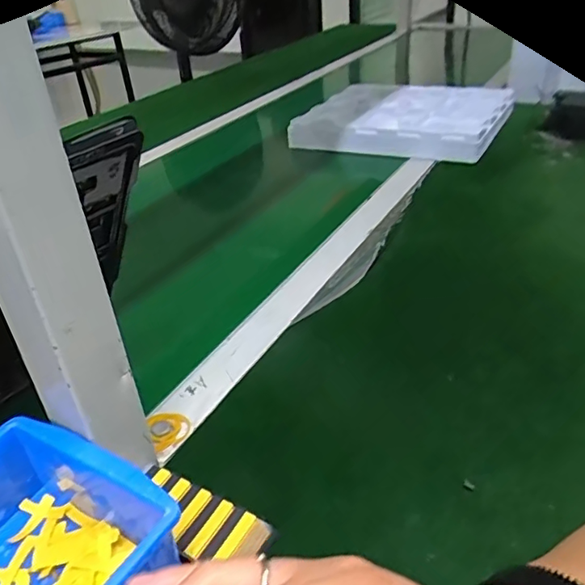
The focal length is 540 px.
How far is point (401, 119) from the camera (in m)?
0.859
